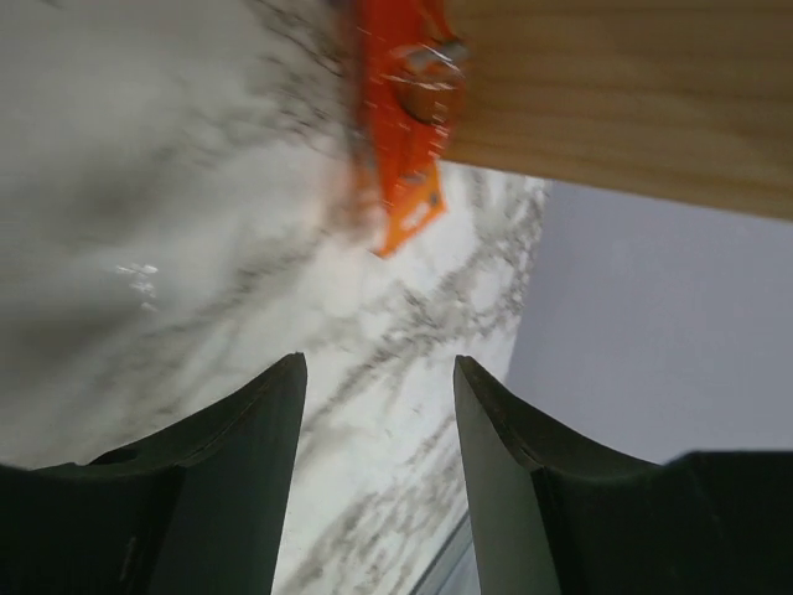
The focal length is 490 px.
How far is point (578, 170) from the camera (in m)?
0.222
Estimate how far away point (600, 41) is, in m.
0.205
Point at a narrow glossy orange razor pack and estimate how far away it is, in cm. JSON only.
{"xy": [409, 58], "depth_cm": 18.1}
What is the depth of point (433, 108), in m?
0.199
